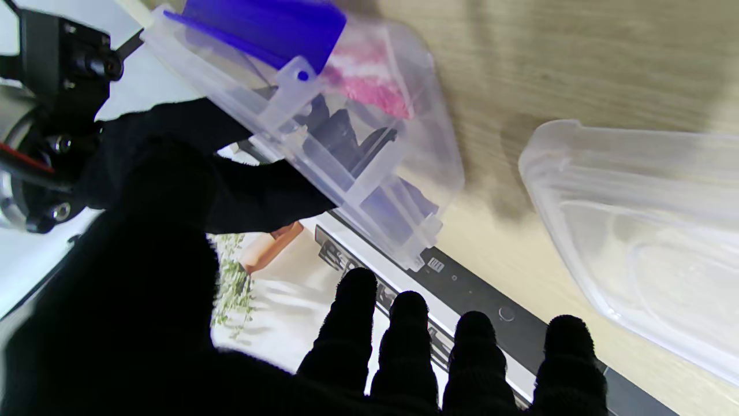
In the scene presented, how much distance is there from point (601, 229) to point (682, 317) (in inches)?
2.14

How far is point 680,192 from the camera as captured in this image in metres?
0.086

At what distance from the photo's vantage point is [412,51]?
118 millimetres

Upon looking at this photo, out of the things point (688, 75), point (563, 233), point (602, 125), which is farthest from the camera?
point (563, 233)

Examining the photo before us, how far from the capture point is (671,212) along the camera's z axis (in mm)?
94

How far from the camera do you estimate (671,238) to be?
0.333ft

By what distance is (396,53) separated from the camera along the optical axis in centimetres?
11.8

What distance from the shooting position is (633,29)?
0.215 feet

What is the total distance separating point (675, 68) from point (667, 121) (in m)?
0.015

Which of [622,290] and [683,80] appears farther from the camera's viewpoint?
[622,290]

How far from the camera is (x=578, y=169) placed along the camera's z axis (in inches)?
4.21

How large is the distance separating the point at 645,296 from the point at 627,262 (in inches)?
0.97

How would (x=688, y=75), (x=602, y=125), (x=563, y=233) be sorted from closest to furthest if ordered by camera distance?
1. (x=688, y=75)
2. (x=602, y=125)
3. (x=563, y=233)

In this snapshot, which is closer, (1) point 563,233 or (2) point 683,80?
(2) point 683,80

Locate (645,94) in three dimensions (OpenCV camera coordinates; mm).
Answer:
(64, -27, 74)

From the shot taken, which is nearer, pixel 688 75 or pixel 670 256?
pixel 688 75

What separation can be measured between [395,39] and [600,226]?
0.106 meters

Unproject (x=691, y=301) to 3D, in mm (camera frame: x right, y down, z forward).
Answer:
(120, 35, 118)

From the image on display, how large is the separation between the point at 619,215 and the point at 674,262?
25mm

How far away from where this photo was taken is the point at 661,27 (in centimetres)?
6.2

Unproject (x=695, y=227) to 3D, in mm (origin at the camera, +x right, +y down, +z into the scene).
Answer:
(94, 5, 91)

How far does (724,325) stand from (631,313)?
0.042 m

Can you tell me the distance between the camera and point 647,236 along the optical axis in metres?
0.108
